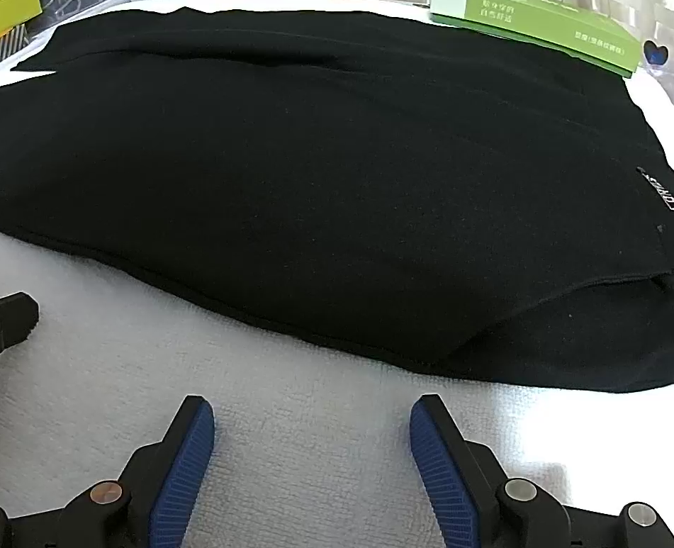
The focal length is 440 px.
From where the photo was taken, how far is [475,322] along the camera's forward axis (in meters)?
0.133

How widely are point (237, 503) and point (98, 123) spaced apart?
0.745ft

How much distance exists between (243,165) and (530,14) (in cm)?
37.9

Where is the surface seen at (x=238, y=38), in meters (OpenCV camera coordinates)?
(-0.071, -0.177, 0.288)

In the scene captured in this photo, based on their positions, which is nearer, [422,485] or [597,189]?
[422,485]

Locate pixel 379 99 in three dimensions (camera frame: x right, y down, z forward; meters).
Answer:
(0.024, -0.097, 0.229)

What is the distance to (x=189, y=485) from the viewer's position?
0.289ft

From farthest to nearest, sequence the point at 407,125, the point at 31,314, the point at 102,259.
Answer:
the point at 407,125
the point at 102,259
the point at 31,314

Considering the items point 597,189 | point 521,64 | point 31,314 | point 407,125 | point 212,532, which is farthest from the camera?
point 521,64

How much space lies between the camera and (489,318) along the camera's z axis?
0.133 meters

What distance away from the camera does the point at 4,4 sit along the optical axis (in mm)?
414

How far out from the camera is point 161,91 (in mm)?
246

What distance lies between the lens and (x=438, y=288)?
0.142 m

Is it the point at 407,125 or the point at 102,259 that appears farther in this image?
the point at 407,125

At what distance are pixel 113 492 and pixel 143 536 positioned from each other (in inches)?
0.49

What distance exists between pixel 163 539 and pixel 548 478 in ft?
0.347

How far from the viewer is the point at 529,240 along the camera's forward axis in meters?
0.156

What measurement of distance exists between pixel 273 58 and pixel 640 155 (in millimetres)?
248

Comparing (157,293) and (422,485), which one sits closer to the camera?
(422,485)

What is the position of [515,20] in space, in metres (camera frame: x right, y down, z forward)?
(0.191, -0.268, 0.377)

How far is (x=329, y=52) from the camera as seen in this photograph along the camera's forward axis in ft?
0.866

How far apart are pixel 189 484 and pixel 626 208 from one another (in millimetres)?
206

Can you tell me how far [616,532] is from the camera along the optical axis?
0.062 meters
